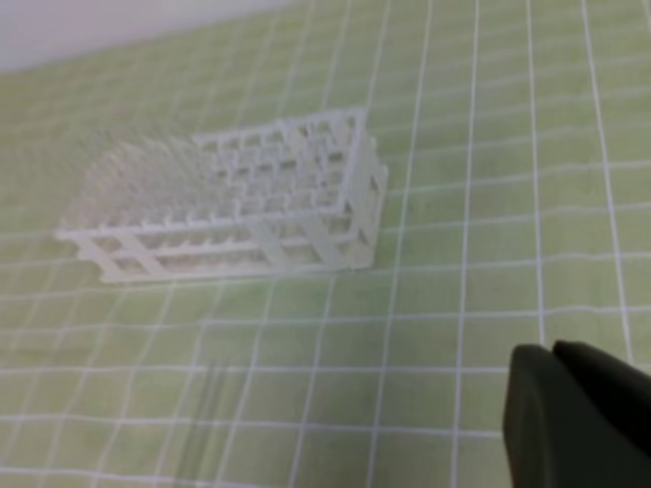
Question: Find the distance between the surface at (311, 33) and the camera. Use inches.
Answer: About 26.7 inches.

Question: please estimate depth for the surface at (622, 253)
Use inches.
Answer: About 15.0 inches.

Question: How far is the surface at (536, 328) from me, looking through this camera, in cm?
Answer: About 37.1 centimetres.

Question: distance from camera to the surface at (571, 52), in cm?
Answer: About 51.1 centimetres.

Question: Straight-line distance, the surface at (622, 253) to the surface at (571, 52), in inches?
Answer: About 8.4 inches.

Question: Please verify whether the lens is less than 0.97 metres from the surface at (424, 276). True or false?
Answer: True.

